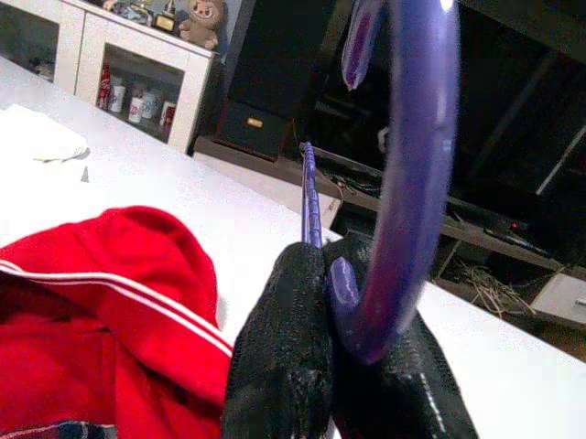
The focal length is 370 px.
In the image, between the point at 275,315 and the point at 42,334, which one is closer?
the point at 275,315

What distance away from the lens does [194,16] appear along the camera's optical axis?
1360 mm

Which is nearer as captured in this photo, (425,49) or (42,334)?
(425,49)

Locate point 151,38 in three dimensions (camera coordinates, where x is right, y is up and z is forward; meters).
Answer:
(-0.436, 0.542, 1.138)

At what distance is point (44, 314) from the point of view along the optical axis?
0.23 metres

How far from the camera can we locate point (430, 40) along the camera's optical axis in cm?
6.1

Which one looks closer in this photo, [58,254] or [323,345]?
[323,345]

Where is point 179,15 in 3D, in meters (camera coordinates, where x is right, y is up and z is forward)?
(-0.429, 0.759, 1.403)

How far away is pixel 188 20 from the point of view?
54.23 inches

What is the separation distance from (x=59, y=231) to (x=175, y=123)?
108.1 cm

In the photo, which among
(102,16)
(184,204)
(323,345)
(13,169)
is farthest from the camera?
(102,16)

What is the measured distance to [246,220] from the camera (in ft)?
1.79

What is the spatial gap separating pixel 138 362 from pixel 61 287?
6.1 centimetres

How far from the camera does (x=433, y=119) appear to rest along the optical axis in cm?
6.1

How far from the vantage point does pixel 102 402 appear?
207 millimetres

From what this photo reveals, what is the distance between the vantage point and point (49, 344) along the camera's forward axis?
0.22 meters

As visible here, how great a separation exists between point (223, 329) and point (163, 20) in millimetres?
1360

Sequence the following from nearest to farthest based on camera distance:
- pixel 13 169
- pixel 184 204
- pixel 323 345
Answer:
pixel 323 345 < pixel 13 169 < pixel 184 204

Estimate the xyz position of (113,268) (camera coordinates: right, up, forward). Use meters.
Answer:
(-0.112, -0.035, 0.231)

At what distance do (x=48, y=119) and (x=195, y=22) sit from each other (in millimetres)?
1018

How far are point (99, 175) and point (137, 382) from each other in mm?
379

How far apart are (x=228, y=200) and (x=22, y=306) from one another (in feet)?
1.22

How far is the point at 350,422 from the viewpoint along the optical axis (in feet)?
0.21
